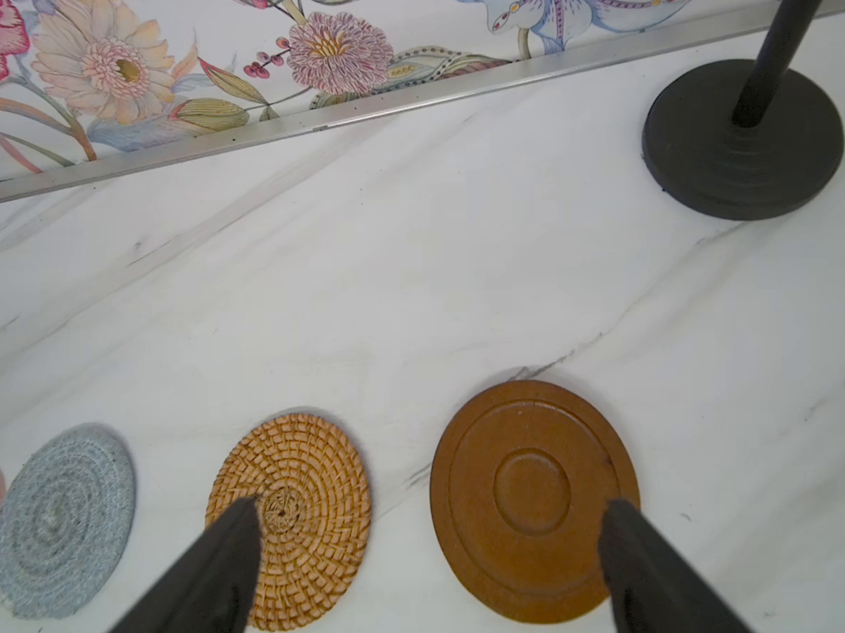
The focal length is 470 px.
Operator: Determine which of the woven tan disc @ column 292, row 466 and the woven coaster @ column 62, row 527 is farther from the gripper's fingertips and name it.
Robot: woven coaster
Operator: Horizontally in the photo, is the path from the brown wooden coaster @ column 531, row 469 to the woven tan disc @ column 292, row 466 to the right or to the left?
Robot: left
